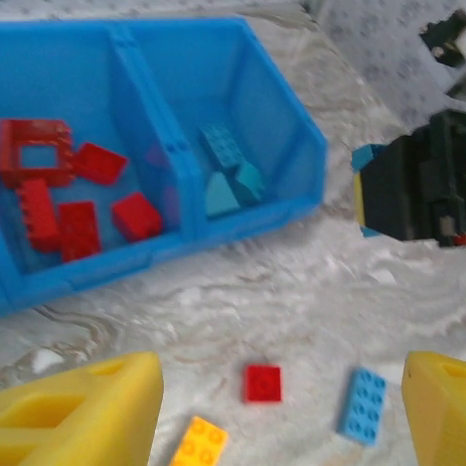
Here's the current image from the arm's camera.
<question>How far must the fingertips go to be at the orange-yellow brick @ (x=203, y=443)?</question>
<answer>27.0 cm</answer>
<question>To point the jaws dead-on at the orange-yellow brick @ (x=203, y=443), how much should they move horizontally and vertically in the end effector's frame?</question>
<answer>6.2 cm left / 22.3 cm down</answer>
